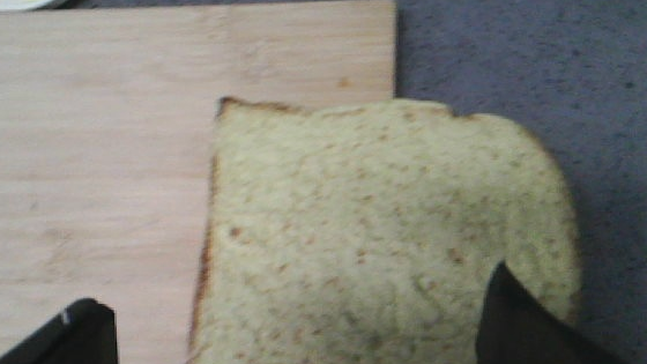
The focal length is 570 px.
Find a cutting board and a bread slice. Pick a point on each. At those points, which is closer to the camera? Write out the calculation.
Cutting board: pixel (64, 123), depth ≈ 26.6 cm
Bread slice: pixel (364, 222), depth ≈ 22.1 cm
Compare the depths: 22.1 < 26.6
Answer: bread slice
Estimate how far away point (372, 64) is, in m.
0.258
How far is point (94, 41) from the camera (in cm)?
27.7
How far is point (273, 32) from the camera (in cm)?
26.8
